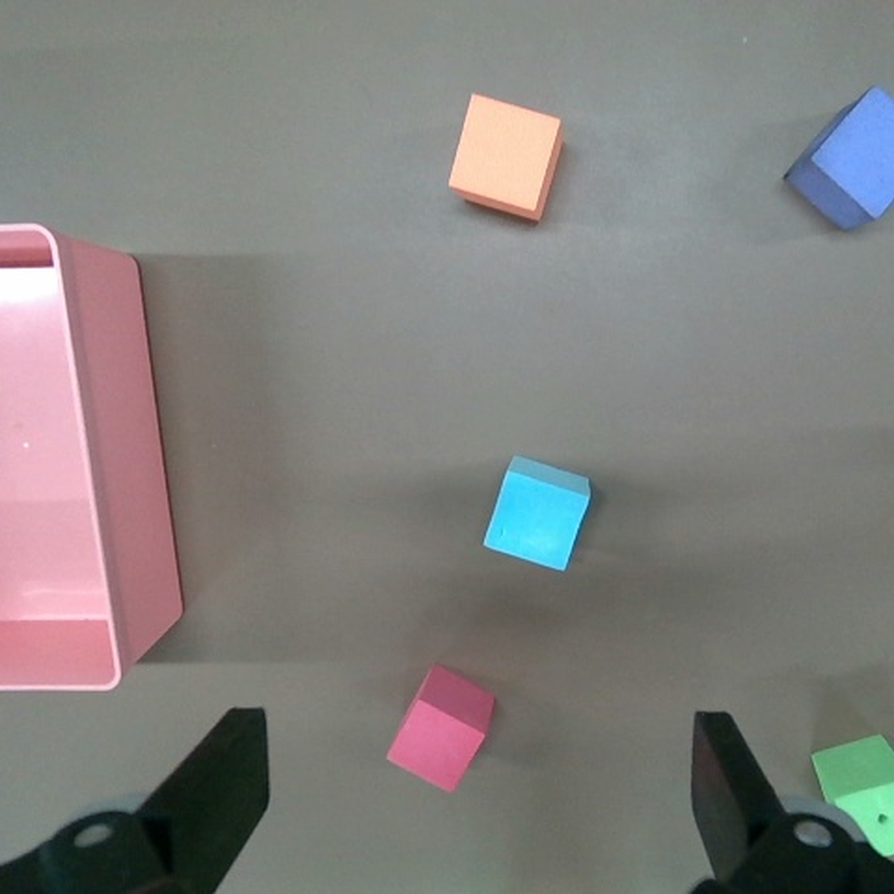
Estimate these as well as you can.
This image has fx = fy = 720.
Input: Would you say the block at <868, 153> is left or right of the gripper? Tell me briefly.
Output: The block at <868, 153>? right.
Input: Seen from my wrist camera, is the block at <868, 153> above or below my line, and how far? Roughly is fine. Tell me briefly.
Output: A correction of 23 cm up.
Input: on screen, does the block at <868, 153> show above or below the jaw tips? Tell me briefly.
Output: The block at <868, 153> appears above the jaw tips in the frame.
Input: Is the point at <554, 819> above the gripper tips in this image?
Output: No.
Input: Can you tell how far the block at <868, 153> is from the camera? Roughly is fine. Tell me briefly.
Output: 46 cm from the camera.
